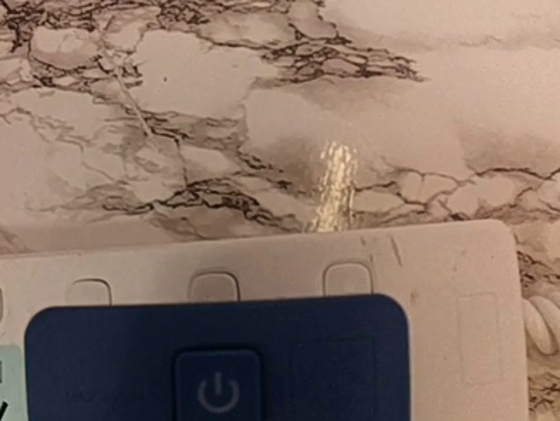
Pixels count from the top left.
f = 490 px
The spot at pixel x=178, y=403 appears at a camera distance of 64 millimetres.
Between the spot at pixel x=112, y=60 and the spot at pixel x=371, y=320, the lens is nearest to the spot at pixel x=371, y=320.
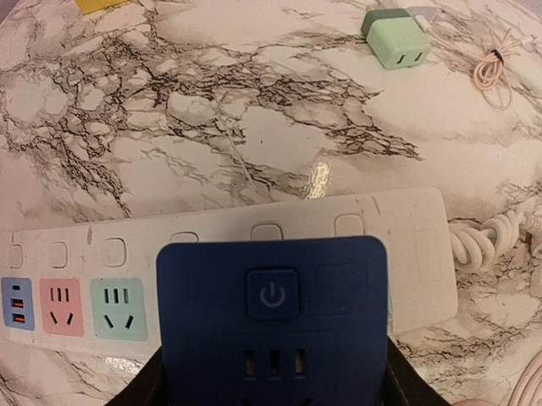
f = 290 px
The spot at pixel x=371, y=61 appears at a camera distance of 201 millimetres.
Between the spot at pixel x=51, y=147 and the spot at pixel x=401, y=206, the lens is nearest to the spot at pixel x=401, y=206.
